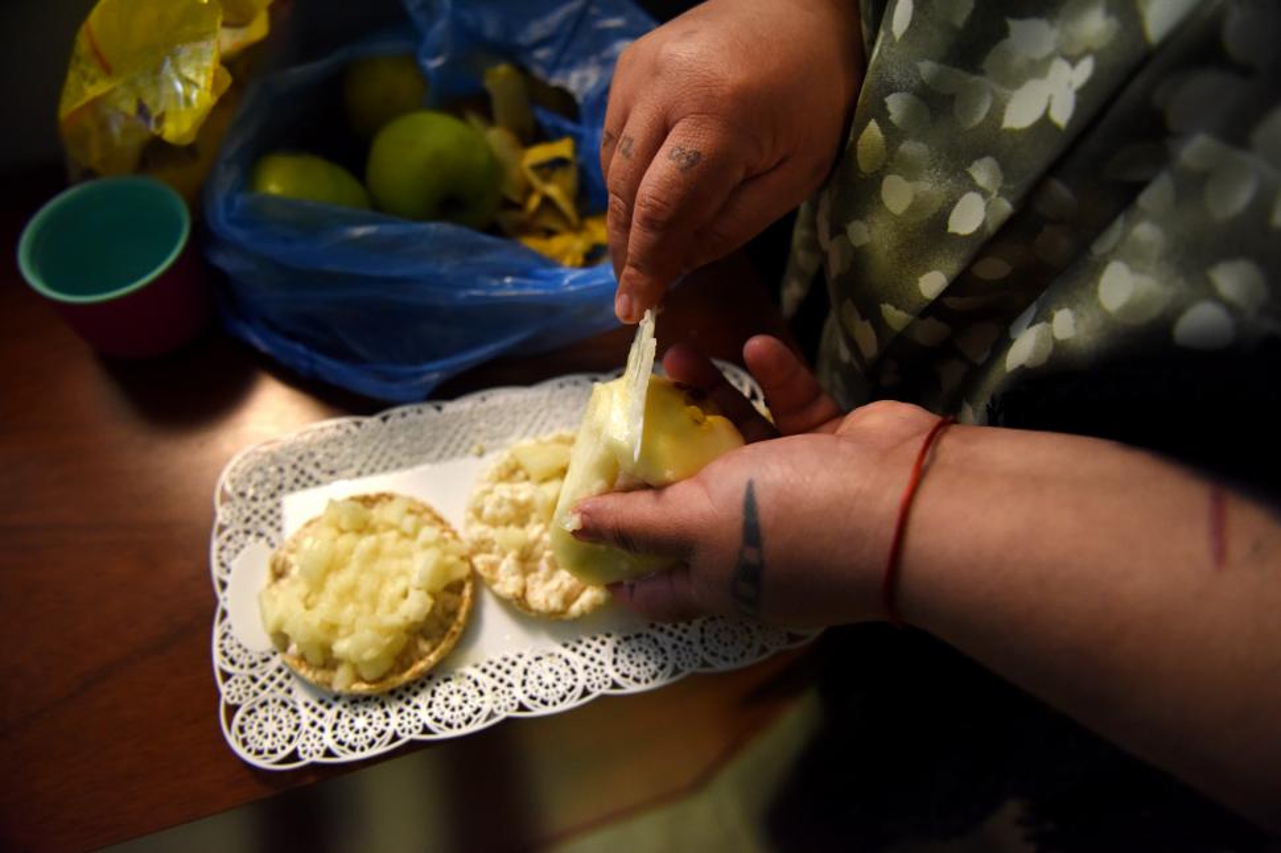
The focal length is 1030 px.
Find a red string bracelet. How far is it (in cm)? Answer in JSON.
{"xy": [902, 523], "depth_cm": 32.3}
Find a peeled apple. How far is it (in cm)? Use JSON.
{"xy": [622, 468], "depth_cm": 39.2}
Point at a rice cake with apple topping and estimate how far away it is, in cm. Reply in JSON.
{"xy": [367, 593], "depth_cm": 45.2}
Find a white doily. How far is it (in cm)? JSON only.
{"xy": [495, 629], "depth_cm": 46.6}
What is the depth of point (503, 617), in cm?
46.9
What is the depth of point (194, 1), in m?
0.475
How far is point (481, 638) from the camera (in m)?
0.463
